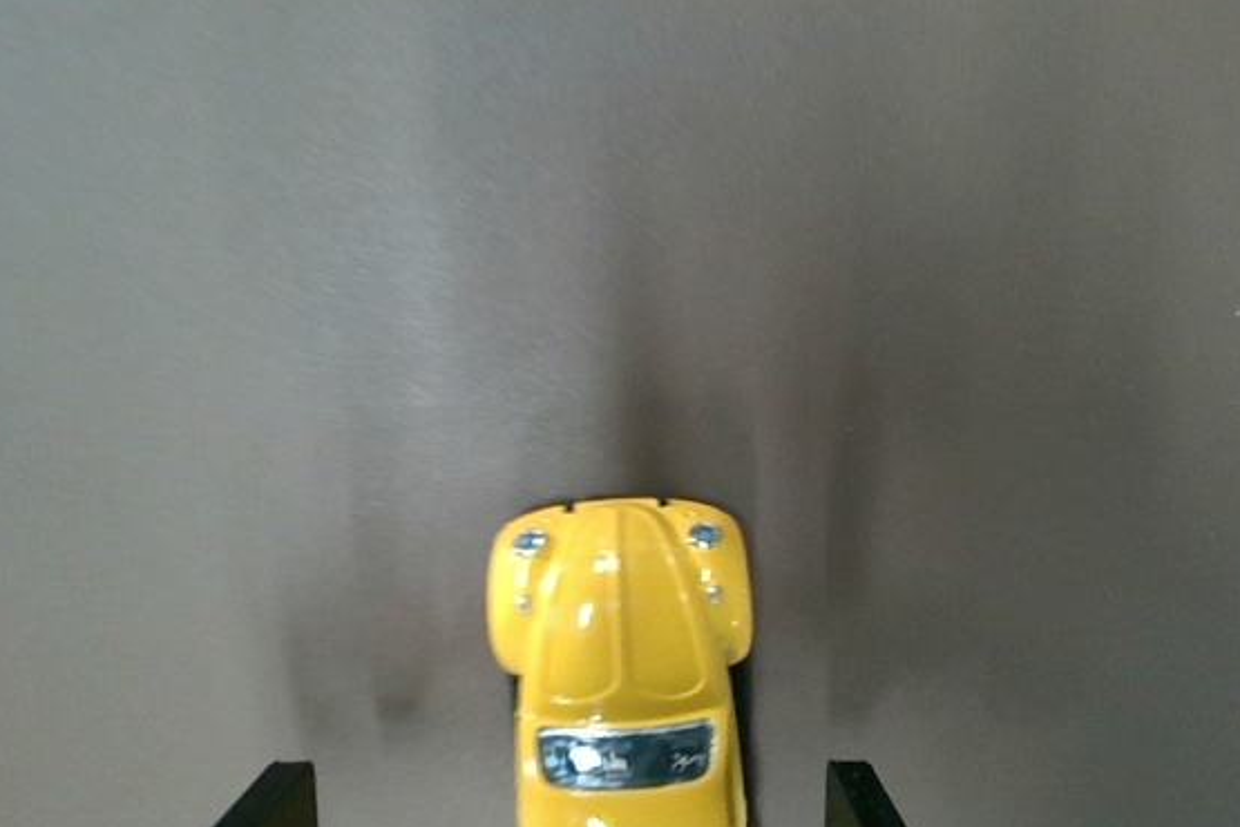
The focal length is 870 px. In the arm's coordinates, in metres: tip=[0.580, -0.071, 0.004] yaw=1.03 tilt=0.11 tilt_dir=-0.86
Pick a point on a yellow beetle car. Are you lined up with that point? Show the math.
Yellow beetle car: pixel (617, 597)
Where the gripper would land: (573, 779)
Offset right in the picture ≈ 0.010 m
Offset up in the picture ≈ 0.040 m
Picture right, in the arm's axes = (cos(yaw), sin(yaw)) = (cos(1.03), sin(1.03)) = (0.515, 0.857)
Picture up, in the arm's axes = (-sin(yaw), cos(yaw)) = (-0.857, 0.515)
Move = offset right * picture right + offset up * picture up = 0.010 * (0.515, 0.857) + 0.040 * (-0.857, 0.515) = (-0.029, 0.029) m
New position = tip + move = (0.580, -0.071) + (-0.029, 0.029) = (0.551, -0.042) m
Length of the move = sqrt((-0.029)^2 + 0.029^2) = 0.041 m
Lined up (within 0.02 m)? 0.041 >= 0.02, so no
